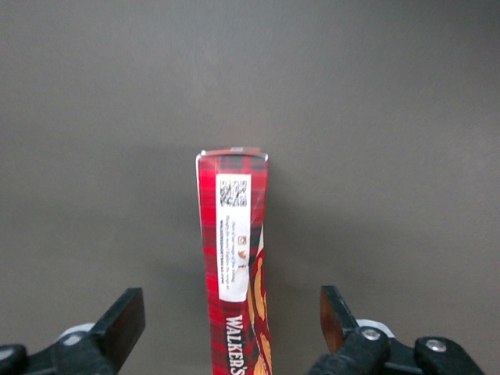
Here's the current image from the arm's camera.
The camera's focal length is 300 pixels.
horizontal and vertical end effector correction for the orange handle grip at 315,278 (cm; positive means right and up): not in this picture
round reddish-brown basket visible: no
